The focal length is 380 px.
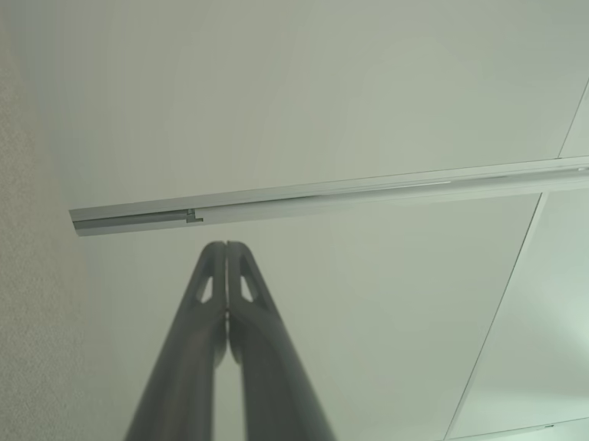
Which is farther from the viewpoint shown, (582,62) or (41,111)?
(582,62)

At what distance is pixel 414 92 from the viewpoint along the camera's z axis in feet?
2.386

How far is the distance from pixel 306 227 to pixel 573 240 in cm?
69.8

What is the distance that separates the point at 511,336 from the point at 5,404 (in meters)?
1.271

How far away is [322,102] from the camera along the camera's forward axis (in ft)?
2.274

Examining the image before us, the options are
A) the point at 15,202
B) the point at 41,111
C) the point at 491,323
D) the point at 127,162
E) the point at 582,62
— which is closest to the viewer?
the point at 15,202

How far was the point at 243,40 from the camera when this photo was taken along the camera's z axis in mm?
602

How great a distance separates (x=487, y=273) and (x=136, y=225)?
34.29 inches

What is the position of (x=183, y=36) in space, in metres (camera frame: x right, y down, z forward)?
(-0.174, -0.295, 0.573)

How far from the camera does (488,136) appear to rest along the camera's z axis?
2.693ft

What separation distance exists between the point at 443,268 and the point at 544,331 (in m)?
0.469

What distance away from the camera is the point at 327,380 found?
1106 mm

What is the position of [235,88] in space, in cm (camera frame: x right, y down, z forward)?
(-10.1, -23.0, 63.8)

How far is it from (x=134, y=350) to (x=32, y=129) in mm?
735

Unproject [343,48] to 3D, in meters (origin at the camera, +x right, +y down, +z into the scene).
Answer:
(0.082, -0.293, 0.652)

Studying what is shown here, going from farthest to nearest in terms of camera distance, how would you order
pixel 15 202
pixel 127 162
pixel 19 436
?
pixel 127 162 → pixel 15 202 → pixel 19 436

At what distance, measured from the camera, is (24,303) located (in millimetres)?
257

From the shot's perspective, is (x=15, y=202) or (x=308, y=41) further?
(x=308, y=41)

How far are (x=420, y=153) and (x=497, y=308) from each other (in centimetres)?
56.4

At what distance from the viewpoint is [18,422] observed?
0.229 m

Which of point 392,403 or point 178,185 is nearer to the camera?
point 178,185

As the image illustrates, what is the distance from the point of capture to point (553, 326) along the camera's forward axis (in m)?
1.195

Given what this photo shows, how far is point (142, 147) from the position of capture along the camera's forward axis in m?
0.647
